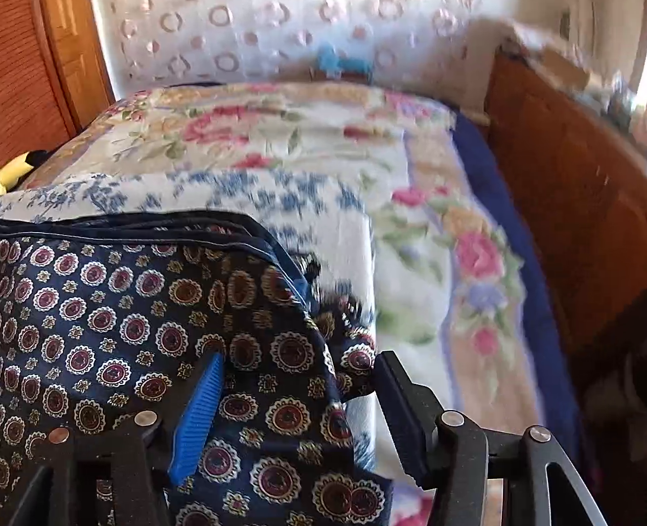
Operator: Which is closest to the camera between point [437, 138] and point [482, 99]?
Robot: point [437, 138]
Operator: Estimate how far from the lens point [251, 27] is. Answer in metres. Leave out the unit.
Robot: 1.32
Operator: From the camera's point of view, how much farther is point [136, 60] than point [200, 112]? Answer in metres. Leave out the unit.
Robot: 0.52
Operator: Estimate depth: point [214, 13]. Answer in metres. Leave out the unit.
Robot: 1.24
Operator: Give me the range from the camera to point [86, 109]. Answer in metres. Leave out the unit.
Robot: 1.42
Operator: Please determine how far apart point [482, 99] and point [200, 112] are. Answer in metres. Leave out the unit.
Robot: 1.49
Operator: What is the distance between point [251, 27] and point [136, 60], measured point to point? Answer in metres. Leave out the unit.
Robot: 0.76
